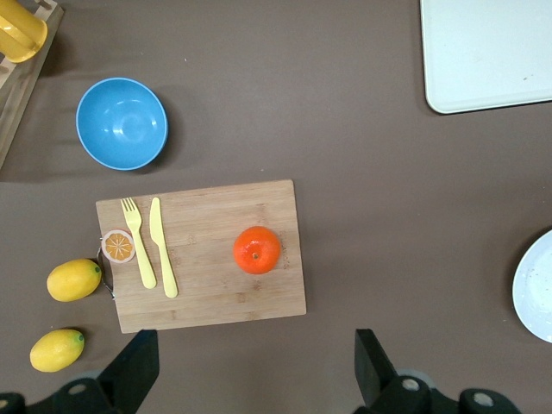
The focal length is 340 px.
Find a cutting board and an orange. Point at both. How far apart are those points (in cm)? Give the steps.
Cutting board: pixel (203, 220), depth ≈ 55.9 cm
Orange: pixel (257, 247), depth ≈ 50.2 cm
Offset in the image plane ≈ 10.1 cm
Depth offset = 55.9 - 50.2 = 5.7 cm
Total distance = √(offset in the image plane² + depth offset²) = √(10.1² + 5.7²) = 11.6 cm
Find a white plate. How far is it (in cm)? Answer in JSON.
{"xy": [531, 289], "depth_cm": 58.7}
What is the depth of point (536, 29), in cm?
53.4
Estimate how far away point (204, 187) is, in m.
0.563
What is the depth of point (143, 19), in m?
0.523
